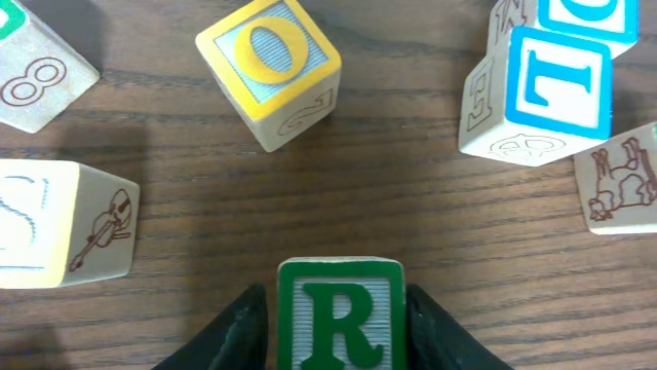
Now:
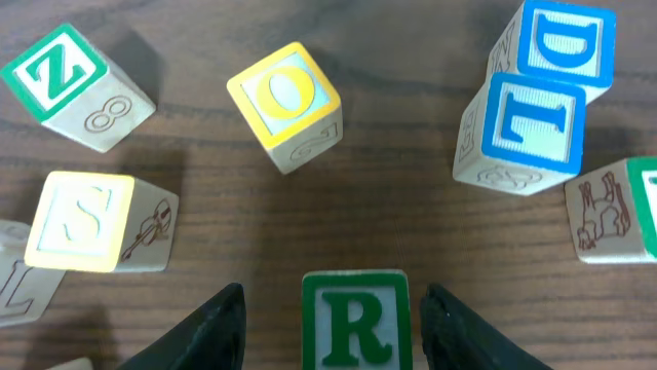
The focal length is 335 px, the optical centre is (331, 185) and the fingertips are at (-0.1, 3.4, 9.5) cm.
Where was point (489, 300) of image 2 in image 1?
[501, 280]
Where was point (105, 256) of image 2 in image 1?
[47, 267]
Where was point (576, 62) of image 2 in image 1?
[599, 15]
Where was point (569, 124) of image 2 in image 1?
[597, 85]
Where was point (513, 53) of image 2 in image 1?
[531, 6]
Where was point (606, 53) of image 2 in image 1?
[630, 6]
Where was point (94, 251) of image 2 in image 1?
[32, 262]
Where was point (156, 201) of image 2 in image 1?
[111, 192]
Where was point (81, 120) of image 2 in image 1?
out of view
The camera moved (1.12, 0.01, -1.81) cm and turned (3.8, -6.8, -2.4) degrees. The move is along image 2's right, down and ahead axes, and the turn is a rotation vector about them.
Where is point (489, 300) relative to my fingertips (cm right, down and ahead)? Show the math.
In image 1: (501, 280)
Lens distortion: small
Without the rotation = (501, 280) rotated by (-3.8, 6.8, 2.4) degrees = (554, 321)
Disparity in x = 554 - 489 = 65 px
Pixels from centre = 554 - 331 = 223 px
Depth = (focal length · move right - pixels from centre · move ahead) / disparity = (335 · 1.12 - 223 · (-1.81)) / 65 = (375.2 - (-403.63)) / 65 = 778.83 / 65 = 12.0 cm
Right of the camera = (x - centre x) · depth / focal length = (489 - 331) · 12.0 / 335 = 5.7 cm
Down from the camera = (y - centre y) · depth / focal length = (300 - 185) · 12.0 / 335 = 4.1 cm
Offset = (right, down, depth) - fingertips = (5.7, 4.1, 12.0) - (-0.1, 3.4, 9.5) = (5.8, 0.7, 2.5) cm
Between the fingers? no
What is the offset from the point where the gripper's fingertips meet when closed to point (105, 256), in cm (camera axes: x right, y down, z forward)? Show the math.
In image 1: (47, 267)
Lens distortion: small
Without the rotation = (47, 267) rotated by (-3.8, 6.8, 2.4) degrees = (102, 272)
Disparity in y = 272 - 256 = 16 px
Pixels from centre = 272 - 185 = 87 px
Depth = (focal length · move down - pixels from centre · move ahead) / disparity = (335 · 0.01 - 87 · (-1.81)) / 16 = (3.35 - (-157.47)) / 16 = 160.82 / 16 = 10.1 cm
Right of the camera = (x - centre x) · depth / focal length = (105 - 331) · 10.1 / 335 = -6.8 cm
Down from the camera = (y - centre y) · depth / focal length = (256 - 185) · 10.1 / 335 = 2.1 cm
Offset = (right, down, depth) - fingertips = (-6.8, 2.1, 10.1) - (-0.1, 3.4, 9.5) = (-6.7, -1.3, 0.6) cm
Between the fingers? no
